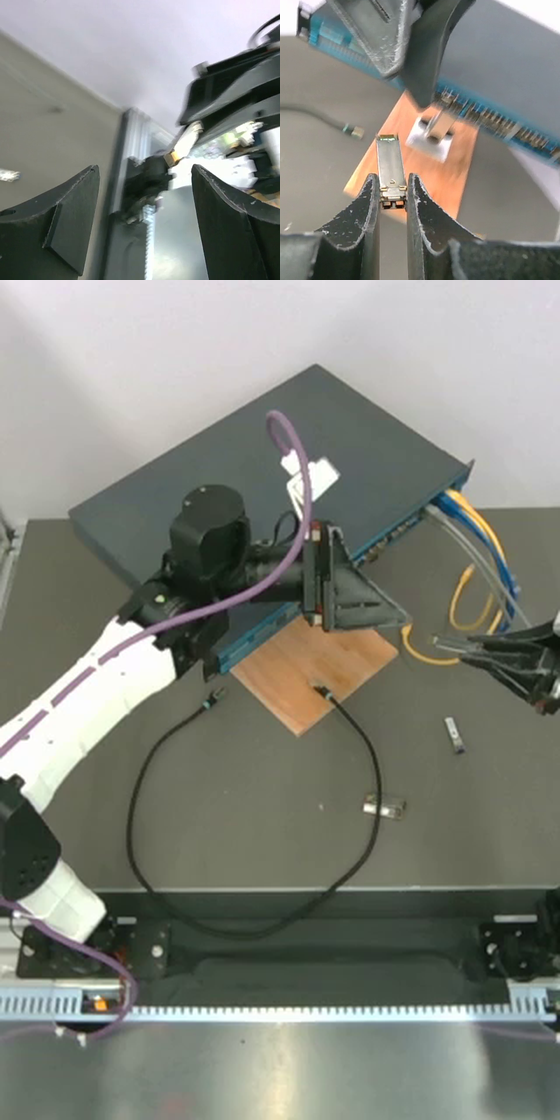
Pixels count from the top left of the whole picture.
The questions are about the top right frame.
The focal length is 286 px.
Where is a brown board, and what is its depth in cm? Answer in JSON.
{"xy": [440, 177], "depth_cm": 62.1}
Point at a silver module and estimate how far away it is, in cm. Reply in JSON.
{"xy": [388, 159], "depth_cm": 15.3}
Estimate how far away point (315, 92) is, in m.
0.68
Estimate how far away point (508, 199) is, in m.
0.65
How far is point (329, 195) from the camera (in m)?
0.53
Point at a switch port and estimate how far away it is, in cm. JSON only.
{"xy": [491, 120], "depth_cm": 34.2}
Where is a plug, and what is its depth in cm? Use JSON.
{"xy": [353, 132], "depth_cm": 63.5}
